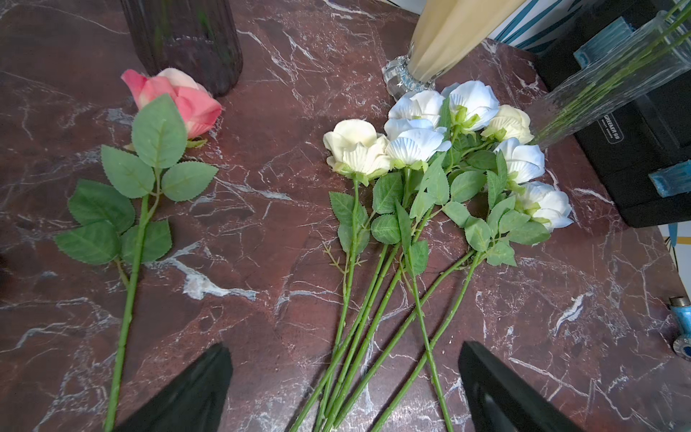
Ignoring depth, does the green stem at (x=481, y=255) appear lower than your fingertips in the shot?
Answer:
No.
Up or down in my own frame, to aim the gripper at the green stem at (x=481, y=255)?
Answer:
The gripper should go down.
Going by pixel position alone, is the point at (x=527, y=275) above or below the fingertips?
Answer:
The point at (x=527, y=275) appears above the fingertips in the photo.
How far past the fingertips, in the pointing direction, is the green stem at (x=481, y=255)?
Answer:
The green stem at (x=481, y=255) is 21.7cm ahead.
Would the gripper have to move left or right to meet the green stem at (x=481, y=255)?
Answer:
Confirmed: right.
